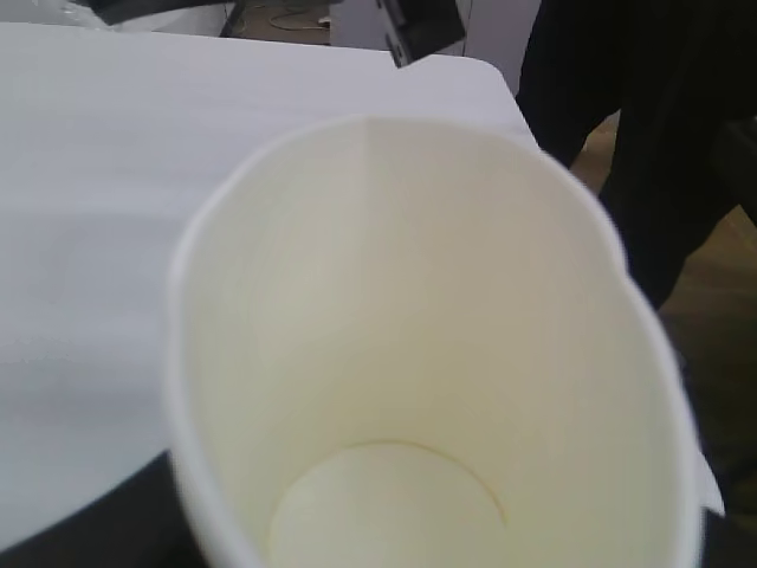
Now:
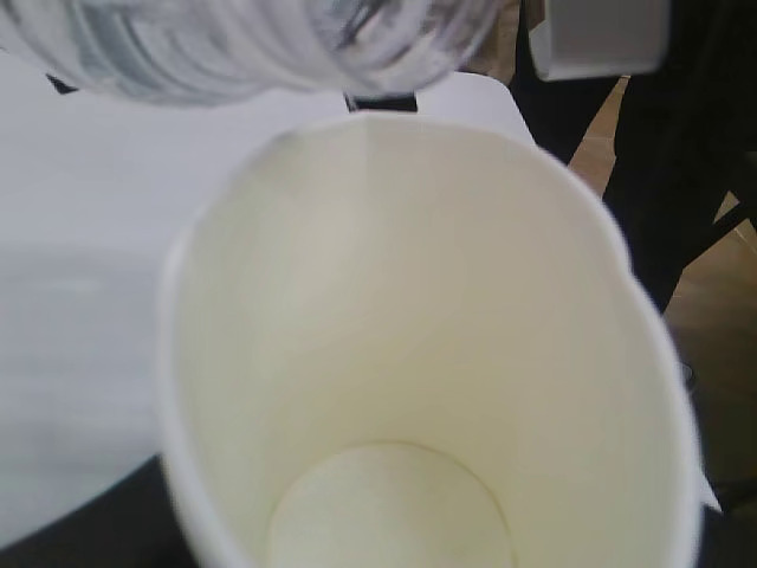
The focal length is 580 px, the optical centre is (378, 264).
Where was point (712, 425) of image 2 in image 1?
[707, 411]
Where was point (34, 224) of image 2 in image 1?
[47, 190]
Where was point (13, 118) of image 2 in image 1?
[23, 96]
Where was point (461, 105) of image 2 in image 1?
[455, 85]
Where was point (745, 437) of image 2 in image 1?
[740, 423]
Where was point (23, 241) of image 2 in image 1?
[36, 205]
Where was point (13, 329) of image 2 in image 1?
[30, 281]
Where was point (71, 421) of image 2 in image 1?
[88, 361]
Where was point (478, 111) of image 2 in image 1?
[471, 91]
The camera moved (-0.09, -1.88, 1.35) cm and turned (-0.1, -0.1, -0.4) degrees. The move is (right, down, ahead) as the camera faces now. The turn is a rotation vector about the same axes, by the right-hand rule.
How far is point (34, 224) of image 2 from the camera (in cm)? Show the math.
Match in image 1: (47, 190)
Lens distortion: small
With the camera's turn undone = (47, 190) rotated by (0.1, 0.1, 0.4) degrees = (49, 187)
Parallax in y = 187 − 224 = -37 px
Pixels from centre = 187 − 264 = -77 px
Depth = (focal length × move down − pixels from centre × move ahead) ÷ parallax = (580 × (-1.88) − (-77) × 1.35) ÷ (-37) = (-1090.4 − (-103.95)) ÷ (-37) = -986.45 ÷ (-37) = 26.7 cm
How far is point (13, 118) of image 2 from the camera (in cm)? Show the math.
Match in image 1: (23, 96)
Lens distortion: small
With the camera's turn undone = (23, 96) rotated by (0.1, 0.1, 0.4) degrees = (25, 93)
Parallax in y = 93 − 118 = -25 px
Pixels from centre = 93 − 264 = -171 px
Depth = (focal length × move down − pixels from centre × move ahead) ÷ parallax = (580 × (-1.88) − (-171) × 1.35) ÷ (-25) = (-1090.4 − (-230.85)) ÷ (-25) = -859.55 ÷ (-25) = 34.4 cm
